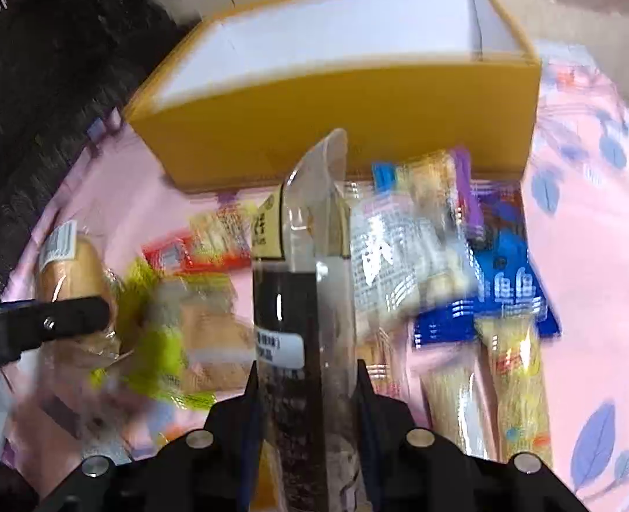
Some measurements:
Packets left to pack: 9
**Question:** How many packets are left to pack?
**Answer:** 9 packets

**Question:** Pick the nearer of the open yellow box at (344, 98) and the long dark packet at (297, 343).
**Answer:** long dark packet

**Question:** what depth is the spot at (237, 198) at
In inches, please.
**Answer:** 13.5

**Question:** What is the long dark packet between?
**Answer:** The gripper's jaws

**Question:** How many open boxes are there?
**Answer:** One

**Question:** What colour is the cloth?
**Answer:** The cloth is pink with blue leaves.

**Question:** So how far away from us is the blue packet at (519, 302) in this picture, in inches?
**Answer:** 7.6

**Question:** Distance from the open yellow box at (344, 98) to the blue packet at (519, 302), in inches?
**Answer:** 6.8

